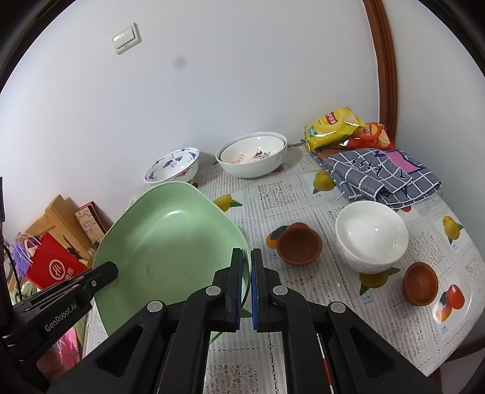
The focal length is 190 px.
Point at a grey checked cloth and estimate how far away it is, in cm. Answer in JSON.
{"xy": [391, 178], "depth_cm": 32.7}
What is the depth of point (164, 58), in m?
0.38
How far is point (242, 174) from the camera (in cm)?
45.4
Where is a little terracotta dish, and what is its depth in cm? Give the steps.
Position in the image: (299, 245)
Endpoints: (285, 262), (312, 229)
Apparent span = sqrt((312 - 285)**2 + (262 - 229)**2) = 43 px
Real span ~ 6.8 cm
Distance from the camera = focal length * real span / apparent span = 190 * 6.8 / 43 = 30.0 cm
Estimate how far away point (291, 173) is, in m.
0.47
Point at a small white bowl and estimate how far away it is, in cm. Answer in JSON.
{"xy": [260, 167], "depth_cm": 43.0}
